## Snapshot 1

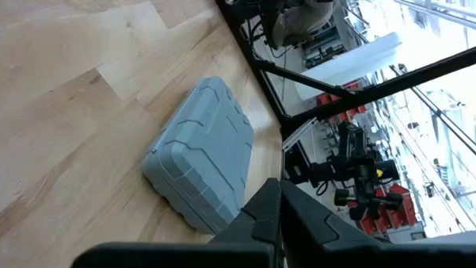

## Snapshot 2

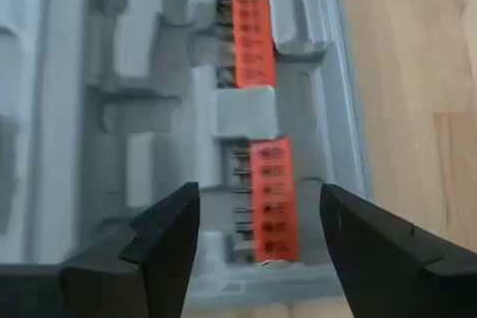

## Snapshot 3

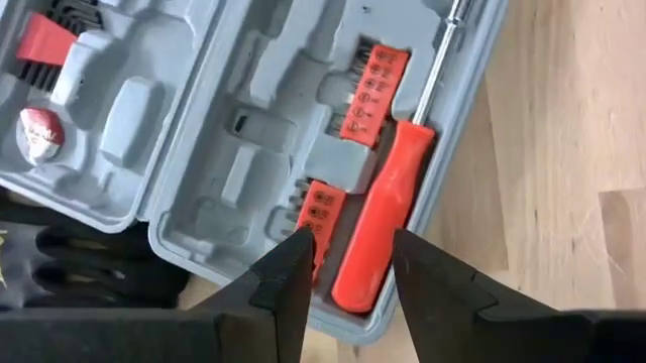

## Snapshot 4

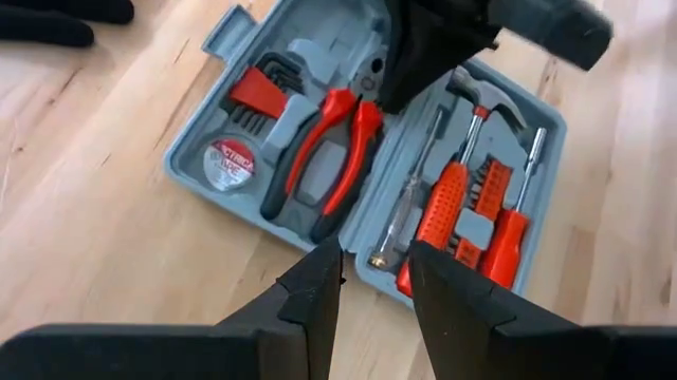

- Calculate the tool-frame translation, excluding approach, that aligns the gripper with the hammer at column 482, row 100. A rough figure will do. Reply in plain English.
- 10 cm to the right and 3 cm up to line up with the hammer at column 482, row 100.
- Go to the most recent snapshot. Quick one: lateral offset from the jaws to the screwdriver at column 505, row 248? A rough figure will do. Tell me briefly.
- Maybe 11 cm to the right.
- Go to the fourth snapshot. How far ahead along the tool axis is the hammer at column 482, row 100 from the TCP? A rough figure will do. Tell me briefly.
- 19 cm ahead.
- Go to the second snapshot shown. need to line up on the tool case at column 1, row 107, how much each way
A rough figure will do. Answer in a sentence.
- The offset is 11 cm to the left and 2 cm up.
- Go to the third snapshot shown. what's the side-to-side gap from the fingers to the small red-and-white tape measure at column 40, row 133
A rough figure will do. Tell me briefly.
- 17 cm to the left, more or less.
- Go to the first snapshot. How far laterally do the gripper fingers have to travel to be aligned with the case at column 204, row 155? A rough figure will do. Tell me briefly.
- That's 6 cm to the left.
